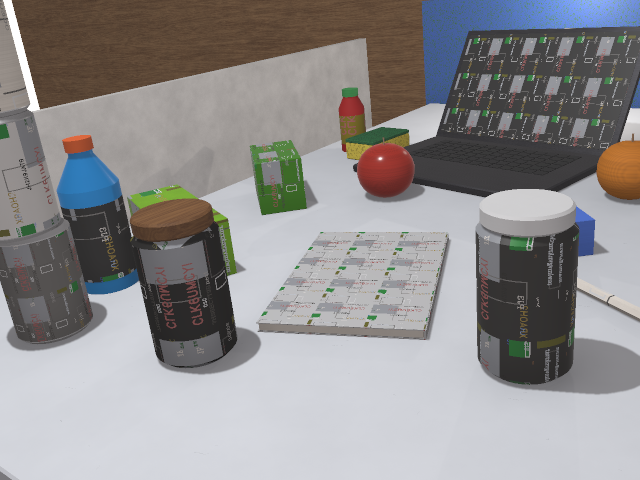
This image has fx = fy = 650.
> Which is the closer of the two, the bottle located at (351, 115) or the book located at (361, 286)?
The closer one is the book.
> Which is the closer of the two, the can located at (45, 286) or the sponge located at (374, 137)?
The closer one is the can.
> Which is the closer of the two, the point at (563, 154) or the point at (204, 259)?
The closer one is the point at (204, 259).
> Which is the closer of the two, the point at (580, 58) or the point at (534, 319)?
The closer one is the point at (534, 319).
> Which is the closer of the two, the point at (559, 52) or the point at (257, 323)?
The closer one is the point at (257, 323).
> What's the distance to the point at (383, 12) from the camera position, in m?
I'd say 3.644 m.
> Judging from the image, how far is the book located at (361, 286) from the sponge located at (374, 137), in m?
Just about 0.551 m.
